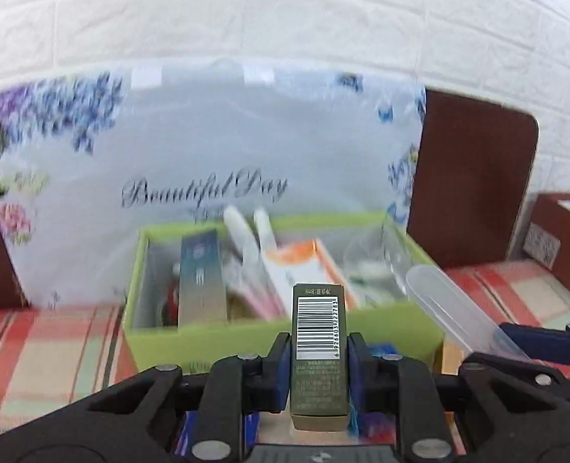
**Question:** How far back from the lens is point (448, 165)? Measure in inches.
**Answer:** The depth is 16.7 in.

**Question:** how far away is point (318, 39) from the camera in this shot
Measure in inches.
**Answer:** That's 13.7 in.

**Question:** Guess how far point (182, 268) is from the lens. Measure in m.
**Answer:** I'd say 0.327 m.

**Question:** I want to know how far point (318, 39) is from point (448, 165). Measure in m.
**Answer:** It comes to 0.218 m.

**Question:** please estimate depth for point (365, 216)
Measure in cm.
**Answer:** The depth is 42.2 cm.

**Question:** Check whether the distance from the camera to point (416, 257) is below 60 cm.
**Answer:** yes

